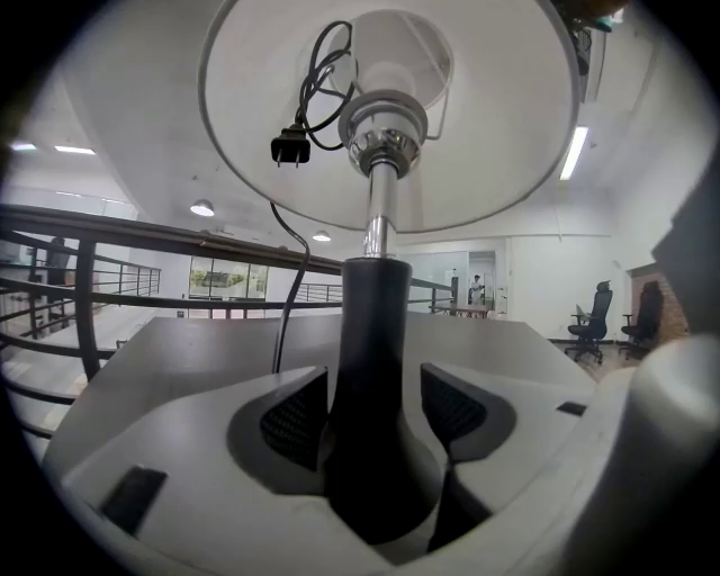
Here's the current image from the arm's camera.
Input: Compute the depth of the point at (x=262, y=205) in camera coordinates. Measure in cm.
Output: 456.8cm.
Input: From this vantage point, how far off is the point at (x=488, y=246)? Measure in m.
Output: 4.581m.
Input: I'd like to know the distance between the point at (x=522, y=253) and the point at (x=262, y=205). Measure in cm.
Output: 697.3cm.
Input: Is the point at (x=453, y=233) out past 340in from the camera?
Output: No.
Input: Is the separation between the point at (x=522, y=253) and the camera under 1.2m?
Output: No.
